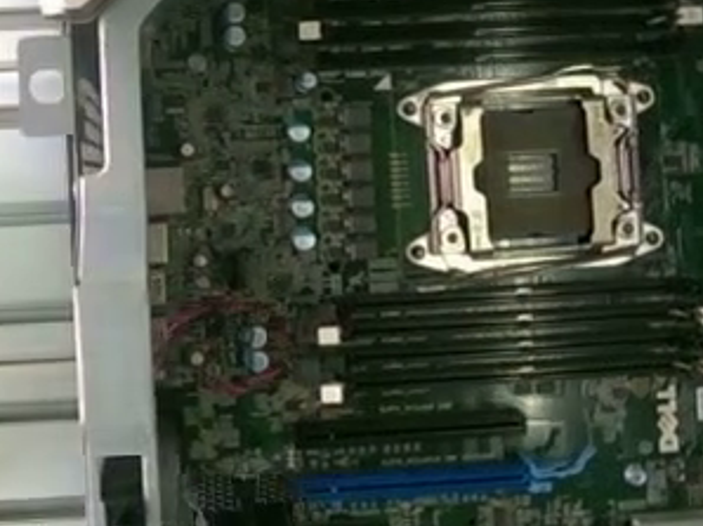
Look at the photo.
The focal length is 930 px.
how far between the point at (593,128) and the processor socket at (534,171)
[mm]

Somewhere around 28 mm.

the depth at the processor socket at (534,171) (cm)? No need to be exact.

38 cm.

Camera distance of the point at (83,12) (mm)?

Its depth is about 208 mm.

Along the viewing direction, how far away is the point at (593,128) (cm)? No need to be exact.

The camera is 38 cm from the point at (593,128).

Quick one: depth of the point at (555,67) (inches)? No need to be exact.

It's roughly 15 in from the lens.

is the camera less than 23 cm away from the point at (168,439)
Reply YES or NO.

NO.

